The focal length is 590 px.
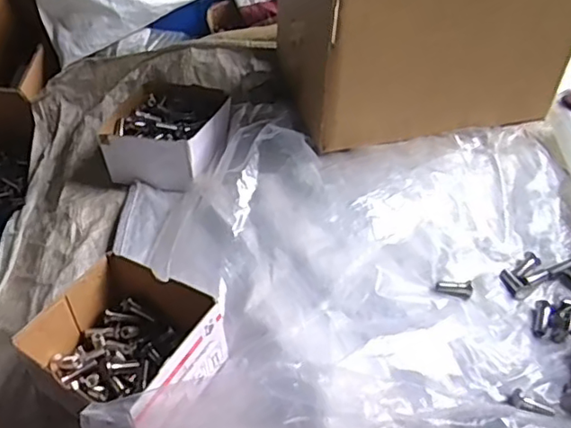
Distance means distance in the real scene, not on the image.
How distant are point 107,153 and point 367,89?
34.3cm

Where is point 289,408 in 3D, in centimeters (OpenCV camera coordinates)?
(0.1, 17.0, 53.4)

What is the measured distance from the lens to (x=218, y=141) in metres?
0.78

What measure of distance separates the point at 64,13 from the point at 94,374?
25.72 inches

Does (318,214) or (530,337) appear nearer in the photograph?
(530,337)

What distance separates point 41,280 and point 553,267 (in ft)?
1.92

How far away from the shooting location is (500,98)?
2.644 feet

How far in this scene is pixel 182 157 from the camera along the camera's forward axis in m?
0.74

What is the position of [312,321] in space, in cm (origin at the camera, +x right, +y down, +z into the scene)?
(2.5, 10.5, 59.7)

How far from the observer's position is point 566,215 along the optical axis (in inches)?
29.22

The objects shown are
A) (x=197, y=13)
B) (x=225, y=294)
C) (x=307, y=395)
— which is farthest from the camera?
(x=197, y=13)

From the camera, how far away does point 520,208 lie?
0.75 meters

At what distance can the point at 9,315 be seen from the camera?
26.21 inches

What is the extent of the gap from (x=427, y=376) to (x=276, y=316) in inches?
5.90

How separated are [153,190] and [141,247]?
0.328 ft

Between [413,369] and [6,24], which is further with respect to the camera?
[6,24]

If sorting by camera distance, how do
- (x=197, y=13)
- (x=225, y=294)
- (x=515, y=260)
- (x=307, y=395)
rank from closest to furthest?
1. (x=307, y=395)
2. (x=225, y=294)
3. (x=515, y=260)
4. (x=197, y=13)

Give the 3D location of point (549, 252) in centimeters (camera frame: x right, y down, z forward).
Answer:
(29.8, 4.2, 71.1)

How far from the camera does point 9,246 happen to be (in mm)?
754

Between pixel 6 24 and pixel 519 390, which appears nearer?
pixel 519 390

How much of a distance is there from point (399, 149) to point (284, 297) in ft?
0.84

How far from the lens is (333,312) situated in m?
0.61

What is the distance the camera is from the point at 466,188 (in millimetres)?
727
